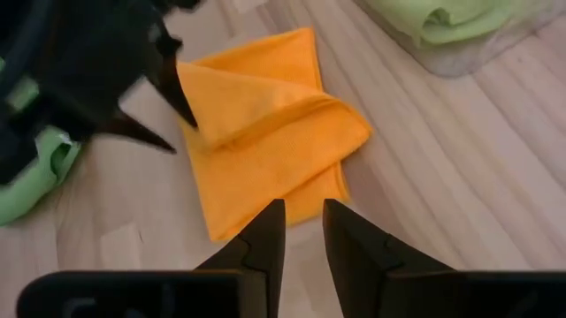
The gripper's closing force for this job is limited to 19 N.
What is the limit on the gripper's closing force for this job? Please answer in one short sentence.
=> The gripper's closing force is limited to 19 N.
I want to know how far the orange towel at (264, 132) is from the camera. Round it. Don't use digits.
=> Twenty-seven centimetres.
Is the gap between the camera and the point at (395, 261) smaller than 10 centimetres?
=> Yes.
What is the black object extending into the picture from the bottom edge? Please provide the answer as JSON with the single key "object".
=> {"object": "gripper"}
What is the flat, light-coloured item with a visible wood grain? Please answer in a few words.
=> A wooden surface
Give me the range from the camera to the point at (153, 169). Round it. Don't use digits.
=> Thirty centimetres.
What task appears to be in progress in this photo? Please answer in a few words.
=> Folding a cloth
